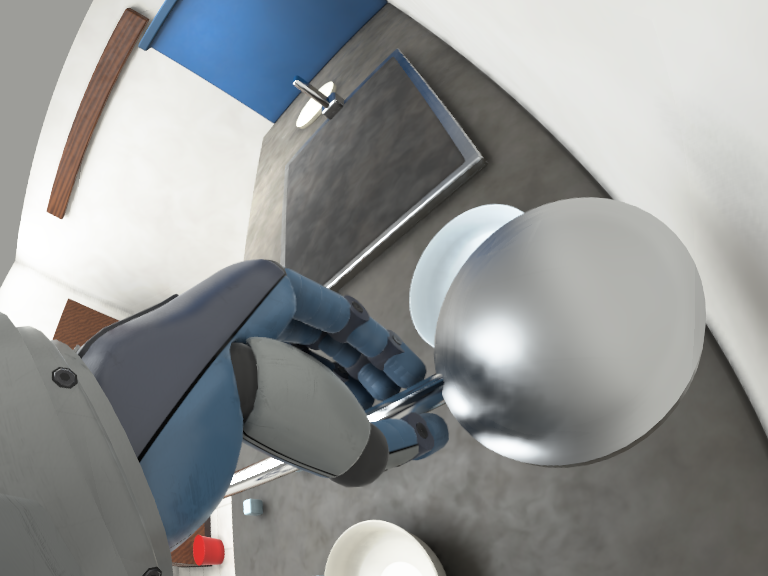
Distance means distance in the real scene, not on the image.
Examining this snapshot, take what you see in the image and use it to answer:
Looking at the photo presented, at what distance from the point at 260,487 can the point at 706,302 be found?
28.37 inches

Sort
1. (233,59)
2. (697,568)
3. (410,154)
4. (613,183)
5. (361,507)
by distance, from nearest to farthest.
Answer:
(697,568) → (613,183) → (361,507) → (410,154) → (233,59)

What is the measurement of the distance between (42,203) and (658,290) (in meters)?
3.94

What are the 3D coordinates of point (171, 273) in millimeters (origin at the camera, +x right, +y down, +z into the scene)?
(-2015, -137, 3391)

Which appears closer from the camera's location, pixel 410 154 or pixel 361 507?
pixel 361 507

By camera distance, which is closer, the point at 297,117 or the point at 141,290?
the point at 297,117

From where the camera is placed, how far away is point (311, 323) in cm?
13.6

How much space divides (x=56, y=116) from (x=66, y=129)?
0.14 meters

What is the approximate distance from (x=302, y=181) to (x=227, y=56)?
903mm

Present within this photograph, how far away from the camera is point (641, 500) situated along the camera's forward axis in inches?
9.86

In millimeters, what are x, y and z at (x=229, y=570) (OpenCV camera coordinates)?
(-1011, 1849, 1998)

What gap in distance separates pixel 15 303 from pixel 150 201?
1849 millimetres

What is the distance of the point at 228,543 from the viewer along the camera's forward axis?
2.12 metres

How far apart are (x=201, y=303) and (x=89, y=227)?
377.1cm

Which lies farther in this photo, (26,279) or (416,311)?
(26,279)

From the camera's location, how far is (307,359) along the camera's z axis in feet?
0.28

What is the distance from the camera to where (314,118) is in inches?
47.90

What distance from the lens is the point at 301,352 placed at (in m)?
0.09

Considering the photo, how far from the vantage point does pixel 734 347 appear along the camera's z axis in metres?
0.21

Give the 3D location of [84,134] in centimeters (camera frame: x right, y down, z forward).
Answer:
(-216.8, -111.1, 214.6)

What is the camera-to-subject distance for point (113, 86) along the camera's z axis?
2008 millimetres

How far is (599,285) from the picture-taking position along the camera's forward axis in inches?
4.50

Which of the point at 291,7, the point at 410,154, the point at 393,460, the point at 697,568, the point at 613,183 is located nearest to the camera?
the point at 393,460
